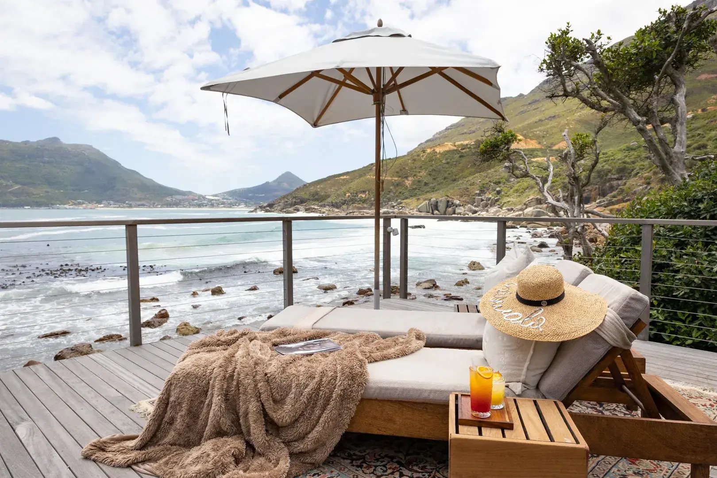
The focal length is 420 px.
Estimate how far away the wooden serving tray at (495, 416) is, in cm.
125.9
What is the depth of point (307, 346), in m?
1.957
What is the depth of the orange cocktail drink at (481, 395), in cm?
128.3
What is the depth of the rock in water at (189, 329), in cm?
489.8
